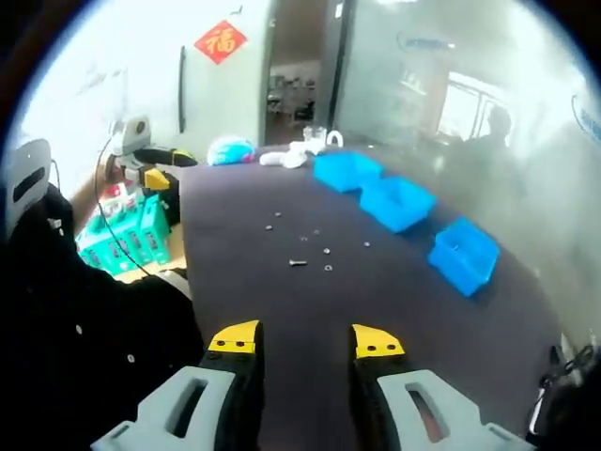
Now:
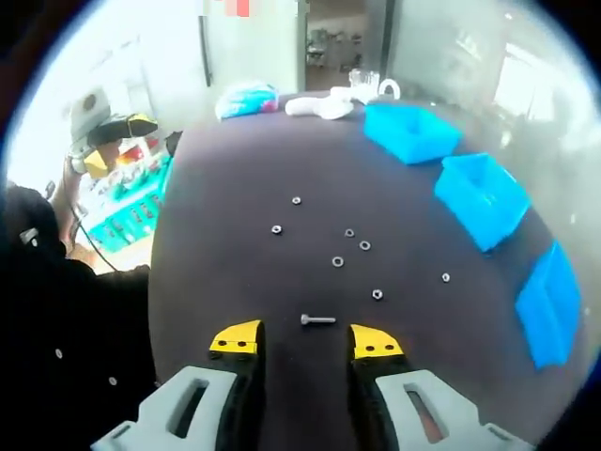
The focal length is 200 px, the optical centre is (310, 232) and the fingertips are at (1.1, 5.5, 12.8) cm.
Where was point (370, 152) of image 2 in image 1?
[319, 189]
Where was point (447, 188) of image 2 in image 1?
[367, 201]
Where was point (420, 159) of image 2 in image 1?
[351, 187]
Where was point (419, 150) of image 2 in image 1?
[350, 182]
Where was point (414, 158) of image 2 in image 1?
[347, 187]
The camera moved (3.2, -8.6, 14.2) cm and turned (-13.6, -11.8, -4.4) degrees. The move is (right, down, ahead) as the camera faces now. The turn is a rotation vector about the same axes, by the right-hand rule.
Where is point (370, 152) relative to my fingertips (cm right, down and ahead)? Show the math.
In image 1: (319, 189)
Lens distortion: too large to triangulate
Depth: about 27.2 cm
Right of the camera: about 8.9 cm
Down from the camera: about -11.9 cm
From the fingertips = (right, down, depth) - fingertips = (8.9, -11.9, 27.2) - (1.1, 5.5, 12.8) = (7.8, -17.4, 14.4) cm
Between the fingers? no
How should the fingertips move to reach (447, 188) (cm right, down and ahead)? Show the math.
In image 1: (367, 201)
Lens distortion: too large to triangulate
Depth: about 20.2 cm
Right of the camera: about 17.0 cm
Down from the camera: about -5.4 cm
From the fingertips = (right, down, depth) - fingertips = (17.0, -5.4, 20.2) - (1.1, 5.5, 12.8) = (15.9, -10.9, 7.4) cm
Between the fingers? no
